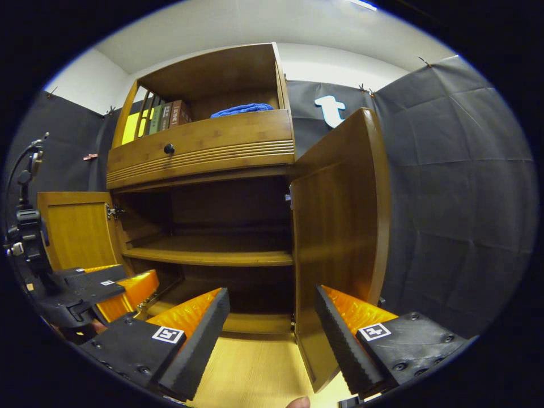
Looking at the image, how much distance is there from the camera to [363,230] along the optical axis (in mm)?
116

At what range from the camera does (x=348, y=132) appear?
11.8cm

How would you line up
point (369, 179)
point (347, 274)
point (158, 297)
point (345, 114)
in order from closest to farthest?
point (369, 179), point (347, 274), point (158, 297), point (345, 114)

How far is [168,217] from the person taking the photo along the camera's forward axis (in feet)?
2.33

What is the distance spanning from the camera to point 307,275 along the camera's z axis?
0.28 m

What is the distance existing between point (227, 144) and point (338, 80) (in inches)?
46.84

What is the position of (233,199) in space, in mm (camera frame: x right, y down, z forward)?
(-155, -20, 721)

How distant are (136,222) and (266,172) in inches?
20.07

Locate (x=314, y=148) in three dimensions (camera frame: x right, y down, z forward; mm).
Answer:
(49, -73, 196)

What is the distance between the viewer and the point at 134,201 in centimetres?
50.5

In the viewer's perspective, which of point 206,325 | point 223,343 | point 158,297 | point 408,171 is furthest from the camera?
point 408,171

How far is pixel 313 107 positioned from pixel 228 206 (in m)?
0.80

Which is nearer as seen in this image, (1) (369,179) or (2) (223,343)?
(1) (369,179)

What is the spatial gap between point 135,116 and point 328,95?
120.2cm

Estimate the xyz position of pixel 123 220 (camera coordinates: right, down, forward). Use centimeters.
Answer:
(-48.2, 5.8, 44.4)

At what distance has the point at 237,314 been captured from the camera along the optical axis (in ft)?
1.66

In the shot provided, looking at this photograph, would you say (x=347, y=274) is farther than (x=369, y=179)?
Yes

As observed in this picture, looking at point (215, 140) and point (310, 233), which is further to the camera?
point (215, 140)

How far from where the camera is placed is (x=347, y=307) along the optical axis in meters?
0.10

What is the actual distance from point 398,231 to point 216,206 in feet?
3.18

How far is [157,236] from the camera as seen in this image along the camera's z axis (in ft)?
2.02

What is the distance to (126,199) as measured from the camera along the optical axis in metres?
0.47

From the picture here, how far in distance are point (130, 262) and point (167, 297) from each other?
0.25 metres
